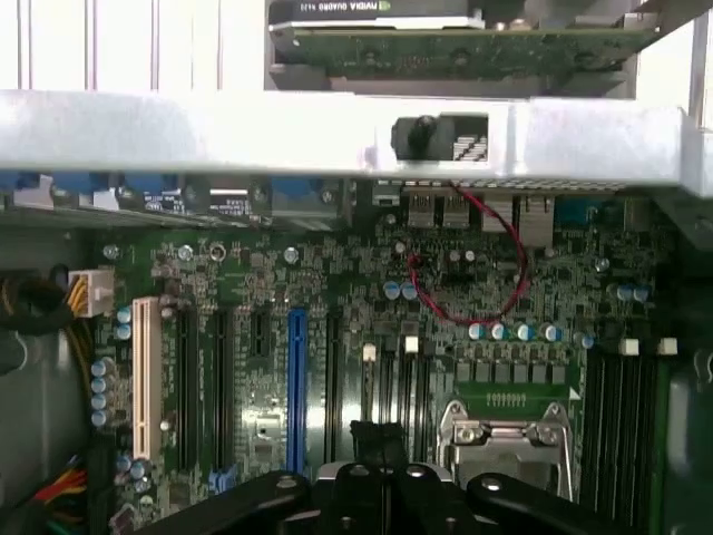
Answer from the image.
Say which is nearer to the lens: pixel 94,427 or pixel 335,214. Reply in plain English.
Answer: Pixel 335,214 sits closer.
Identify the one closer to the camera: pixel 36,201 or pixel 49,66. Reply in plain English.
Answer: Pixel 36,201 is closer.
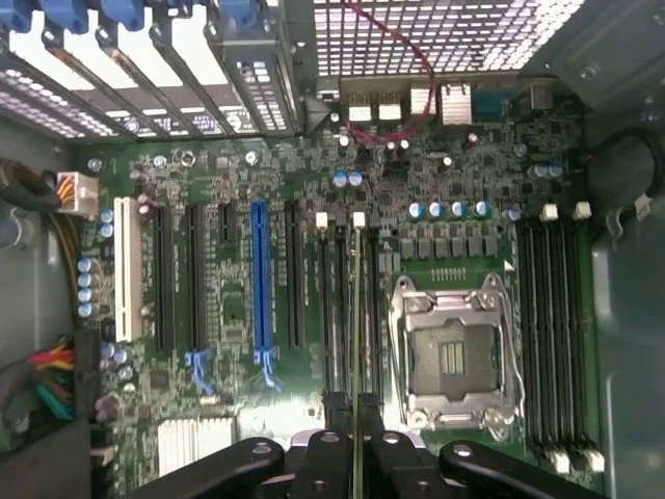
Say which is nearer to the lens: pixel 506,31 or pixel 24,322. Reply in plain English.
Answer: Pixel 506,31 sits closer.
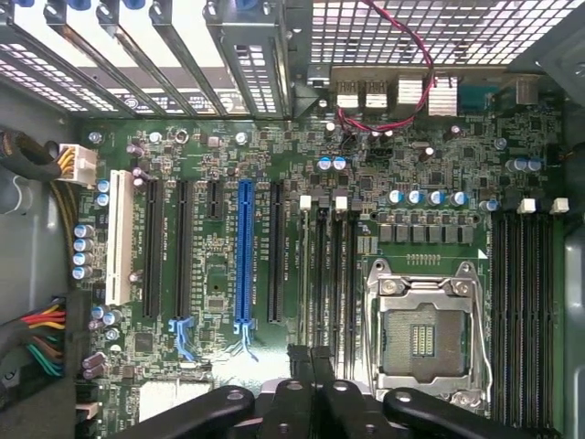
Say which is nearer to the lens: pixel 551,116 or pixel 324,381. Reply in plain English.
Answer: Pixel 324,381 sits closer.
